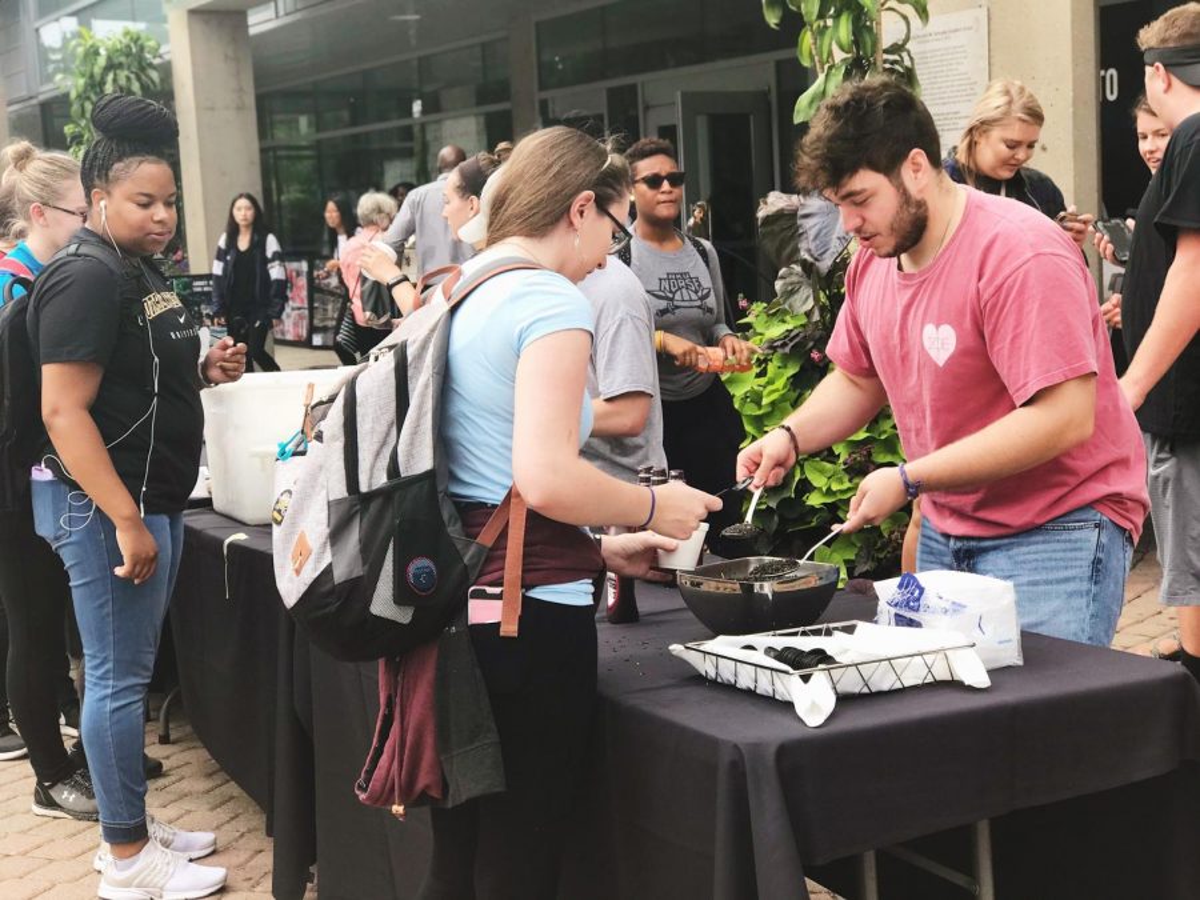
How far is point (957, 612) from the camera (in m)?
2.494
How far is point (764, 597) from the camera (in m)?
2.703
